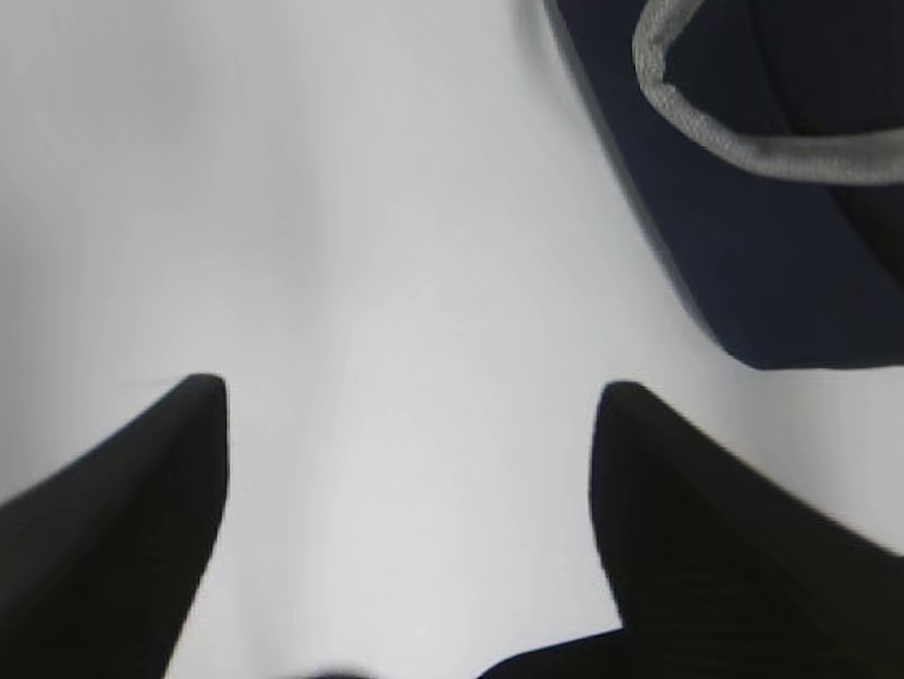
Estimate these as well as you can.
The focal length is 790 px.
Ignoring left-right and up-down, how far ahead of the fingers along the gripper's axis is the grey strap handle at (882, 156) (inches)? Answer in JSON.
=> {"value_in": 5.9}
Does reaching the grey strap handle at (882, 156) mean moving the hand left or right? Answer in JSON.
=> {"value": "right"}
